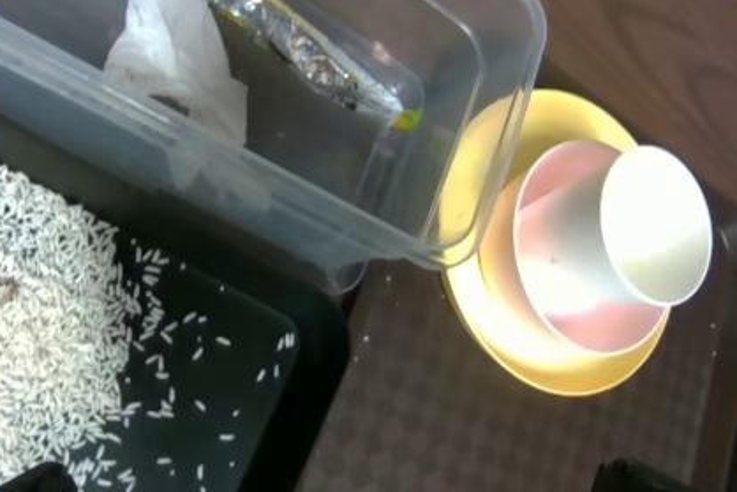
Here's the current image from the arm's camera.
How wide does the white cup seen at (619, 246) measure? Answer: 6.6 centimeters
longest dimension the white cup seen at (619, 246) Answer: 9.7 centimeters
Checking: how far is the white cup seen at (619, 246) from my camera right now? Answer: 27.4 centimeters
